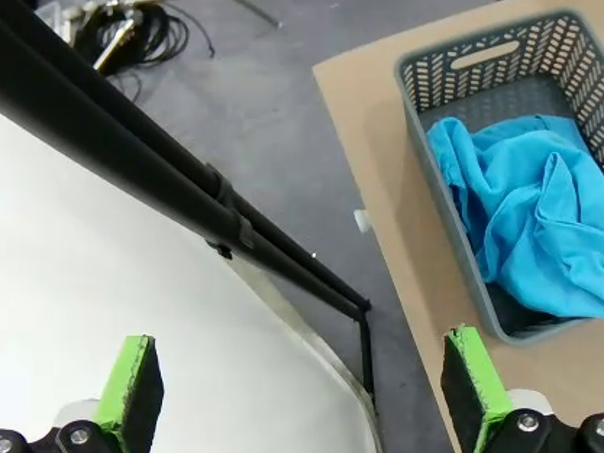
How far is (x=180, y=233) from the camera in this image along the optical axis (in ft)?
4.336

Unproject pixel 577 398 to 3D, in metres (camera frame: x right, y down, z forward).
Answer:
(0.300, 0.195, 0.505)

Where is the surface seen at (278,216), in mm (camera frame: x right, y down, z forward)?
(-69, -30, 1555)

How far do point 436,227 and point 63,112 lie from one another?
46.7 centimetres

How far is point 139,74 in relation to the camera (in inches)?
70.72

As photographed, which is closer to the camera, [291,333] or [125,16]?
[291,333]

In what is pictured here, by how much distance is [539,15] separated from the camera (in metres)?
0.485

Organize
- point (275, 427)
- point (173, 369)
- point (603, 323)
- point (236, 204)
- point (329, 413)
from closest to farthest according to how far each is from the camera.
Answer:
point (236, 204) → point (603, 323) → point (173, 369) → point (275, 427) → point (329, 413)

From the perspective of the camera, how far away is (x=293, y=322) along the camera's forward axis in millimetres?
1410

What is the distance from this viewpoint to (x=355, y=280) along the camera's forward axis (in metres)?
1.459

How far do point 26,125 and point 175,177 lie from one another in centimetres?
11.6

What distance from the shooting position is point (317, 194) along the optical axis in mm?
1546

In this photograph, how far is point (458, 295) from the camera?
0.558 m

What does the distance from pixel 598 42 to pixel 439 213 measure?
261mm

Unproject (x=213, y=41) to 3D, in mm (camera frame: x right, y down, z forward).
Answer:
(-317, -648, 1761)

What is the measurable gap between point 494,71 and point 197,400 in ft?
1.794

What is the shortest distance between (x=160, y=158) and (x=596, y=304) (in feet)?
1.214

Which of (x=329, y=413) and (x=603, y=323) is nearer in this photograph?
(x=603, y=323)

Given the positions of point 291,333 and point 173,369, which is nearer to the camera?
point 173,369

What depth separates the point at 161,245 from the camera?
1.093 metres

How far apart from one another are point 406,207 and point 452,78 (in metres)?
0.157

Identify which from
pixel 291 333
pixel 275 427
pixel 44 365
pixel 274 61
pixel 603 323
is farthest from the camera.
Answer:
pixel 274 61

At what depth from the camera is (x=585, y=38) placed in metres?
0.480
